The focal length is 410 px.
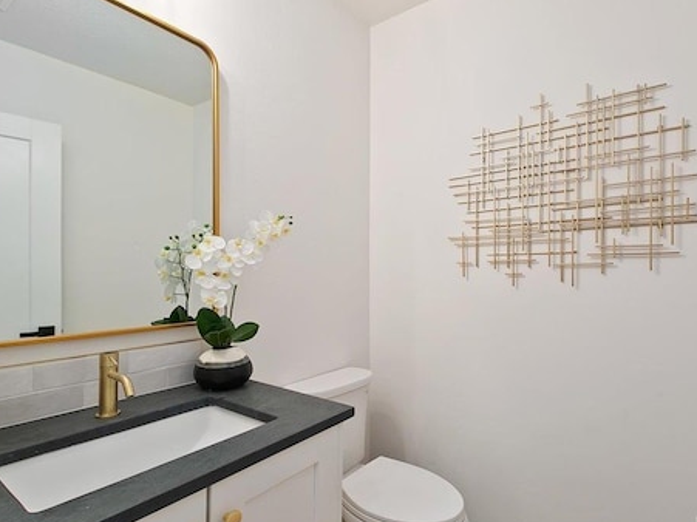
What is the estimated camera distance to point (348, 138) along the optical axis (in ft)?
6.53

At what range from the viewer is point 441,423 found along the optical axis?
1.80 m

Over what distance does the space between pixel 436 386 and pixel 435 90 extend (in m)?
1.35

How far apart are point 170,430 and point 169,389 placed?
0.18 m

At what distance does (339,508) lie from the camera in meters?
1.08

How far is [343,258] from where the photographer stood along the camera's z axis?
1.94m

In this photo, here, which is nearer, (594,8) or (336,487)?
(336,487)

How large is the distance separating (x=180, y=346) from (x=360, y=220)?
3.39 feet

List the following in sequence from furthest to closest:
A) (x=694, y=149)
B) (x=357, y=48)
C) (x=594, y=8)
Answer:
(x=357, y=48) > (x=594, y=8) > (x=694, y=149)

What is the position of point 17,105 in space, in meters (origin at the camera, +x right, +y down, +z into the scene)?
(-0.79, -0.37, 1.11)

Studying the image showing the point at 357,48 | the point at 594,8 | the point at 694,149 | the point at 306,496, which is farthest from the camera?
the point at 357,48

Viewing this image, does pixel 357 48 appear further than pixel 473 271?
Yes

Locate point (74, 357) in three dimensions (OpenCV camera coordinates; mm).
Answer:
(-703, 257, 1145)

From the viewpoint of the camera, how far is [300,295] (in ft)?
5.64

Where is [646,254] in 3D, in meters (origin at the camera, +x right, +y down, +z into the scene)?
(1.01, -0.02, 1.28)

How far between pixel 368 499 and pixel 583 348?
3.08 feet

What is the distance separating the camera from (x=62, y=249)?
1.15 metres

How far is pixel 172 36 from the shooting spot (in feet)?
4.50

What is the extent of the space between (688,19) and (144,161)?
176 cm

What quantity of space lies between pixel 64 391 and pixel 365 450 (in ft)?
4.09

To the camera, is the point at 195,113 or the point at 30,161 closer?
the point at 30,161

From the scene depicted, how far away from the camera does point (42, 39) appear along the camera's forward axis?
1150 mm

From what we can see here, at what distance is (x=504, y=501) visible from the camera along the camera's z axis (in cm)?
158
